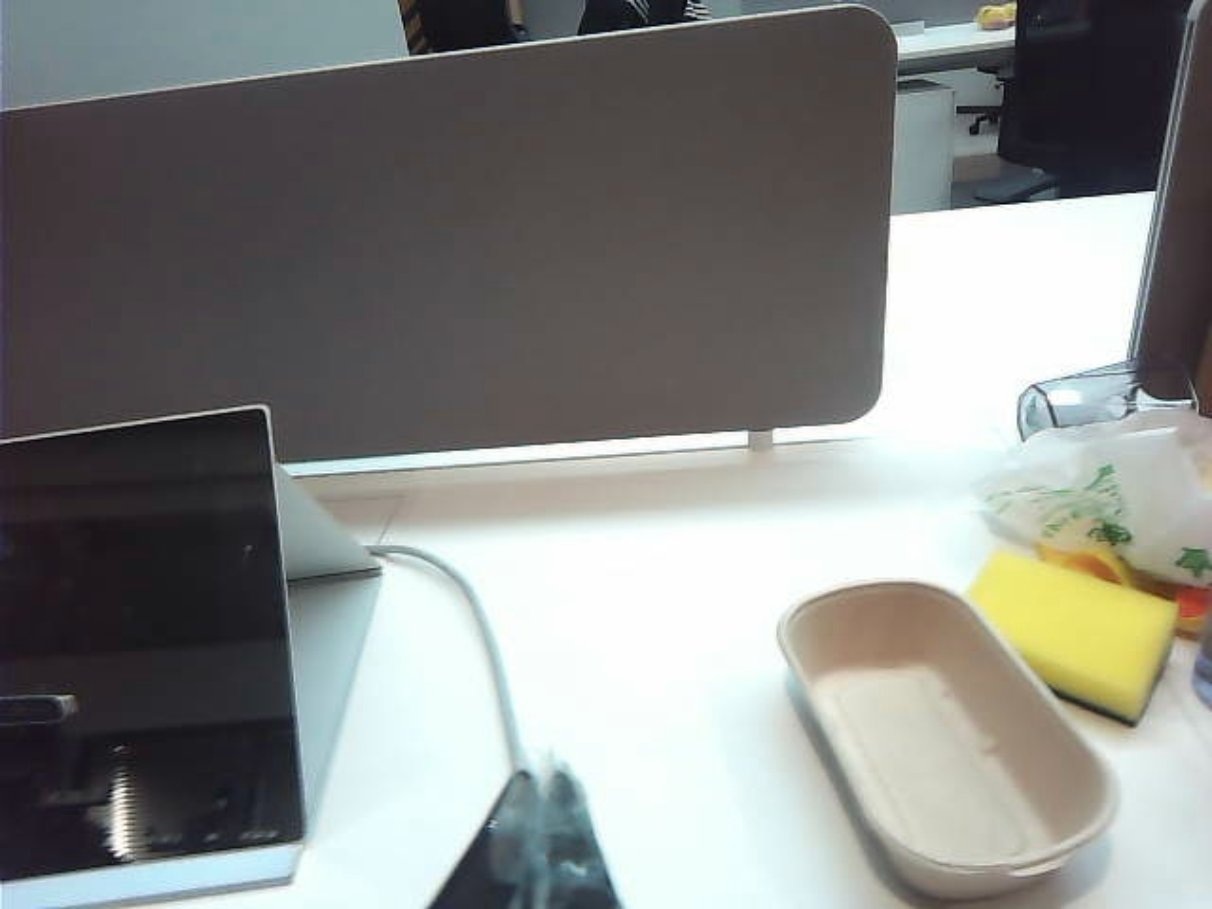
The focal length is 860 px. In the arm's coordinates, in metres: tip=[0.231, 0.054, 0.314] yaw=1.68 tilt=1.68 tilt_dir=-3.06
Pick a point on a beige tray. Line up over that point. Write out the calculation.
Beige tray: pixel (945, 750)
Where the gripper would land: below the picture
Error right in the picture ~ 0.127 m
Error up in the picture ~ 0.276 m
Picture right, in the arm's axes = (cos(yaw), sin(yaw)) = (cos(1.68), sin(1.68)) = (-0.109, 0.994)
Picture up, in the arm's axes = (-sin(yaw), cos(yaw)) = (-0.994, -0.109)
Move = error right * picture right + error up * picture up = 0.127 * (-0.109, 0.994) + 0.276 * (-0.994, -0.109) = (-0.288, 0.096) m
Target = tip + move = (0.231, 0.054) + (-0.288, 0.096) = (-0.057, 0.150) m
Distance to move = sqrt((-0.288)**2 + 0.096**2) = 0.304 m
Lined up to begin with (within 0.02 m)? 0.304 >= 0.02, so no
